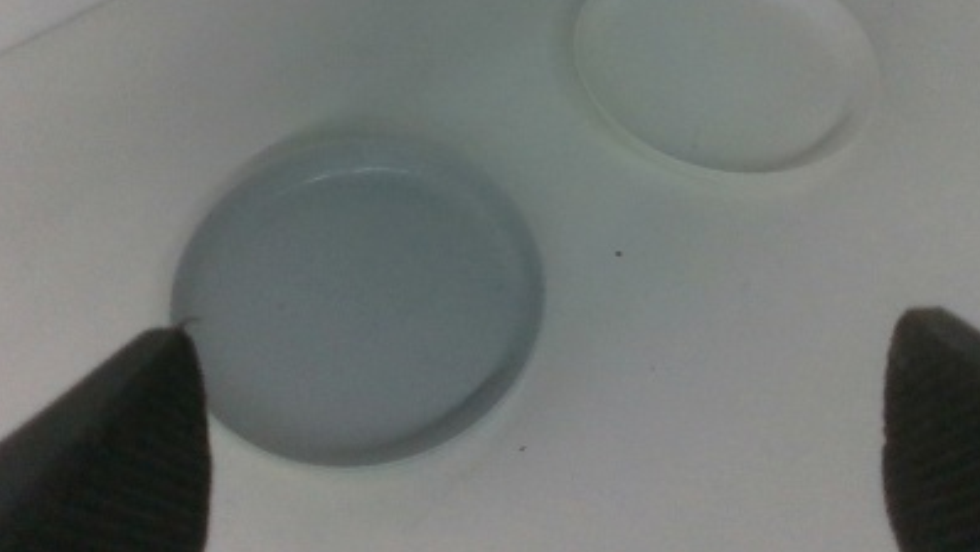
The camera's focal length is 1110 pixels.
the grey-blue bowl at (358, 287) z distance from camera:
60.3 cm
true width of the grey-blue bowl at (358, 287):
19.3 cm
